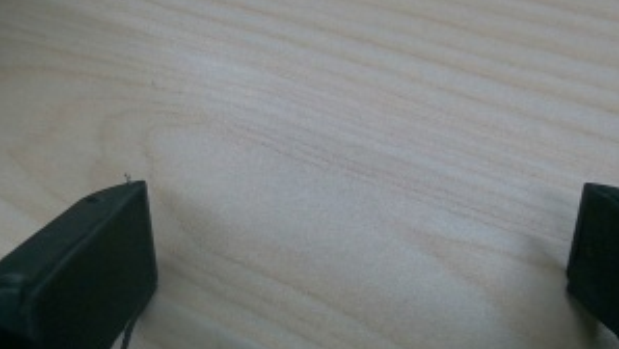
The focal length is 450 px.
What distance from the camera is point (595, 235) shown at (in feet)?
0.26

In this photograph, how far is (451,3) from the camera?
13.5 centimetres

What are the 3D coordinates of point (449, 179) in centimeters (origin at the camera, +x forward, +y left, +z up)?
(10.9, -3.4, -0.1)

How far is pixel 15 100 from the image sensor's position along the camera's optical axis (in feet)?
0.40

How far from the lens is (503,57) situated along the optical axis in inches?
4.95

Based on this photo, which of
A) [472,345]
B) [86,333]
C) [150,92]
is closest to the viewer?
[86,333]

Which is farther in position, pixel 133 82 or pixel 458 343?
pixel 133 82

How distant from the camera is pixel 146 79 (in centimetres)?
12.5

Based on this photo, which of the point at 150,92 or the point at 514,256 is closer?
the point at 514,256

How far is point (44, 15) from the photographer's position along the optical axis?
0.14 meters

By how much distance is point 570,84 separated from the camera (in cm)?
12.1

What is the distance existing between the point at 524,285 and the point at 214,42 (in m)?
0.10

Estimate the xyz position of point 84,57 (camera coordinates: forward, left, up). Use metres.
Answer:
(0.129, 0.064, 0.034)

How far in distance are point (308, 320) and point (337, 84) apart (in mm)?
62

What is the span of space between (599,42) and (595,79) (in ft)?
0.05

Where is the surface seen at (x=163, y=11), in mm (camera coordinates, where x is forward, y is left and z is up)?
(137, 44, 49)

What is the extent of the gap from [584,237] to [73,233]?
0.280 ft

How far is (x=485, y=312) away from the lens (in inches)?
3.75

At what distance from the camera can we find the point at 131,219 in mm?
76

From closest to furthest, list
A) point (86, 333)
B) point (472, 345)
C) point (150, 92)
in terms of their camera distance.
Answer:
point (86, 333) < point (472, 345) < point (150, 92)

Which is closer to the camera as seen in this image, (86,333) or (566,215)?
(86,333)

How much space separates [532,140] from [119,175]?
10.4cm

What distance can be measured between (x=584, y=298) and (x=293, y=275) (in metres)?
0.06
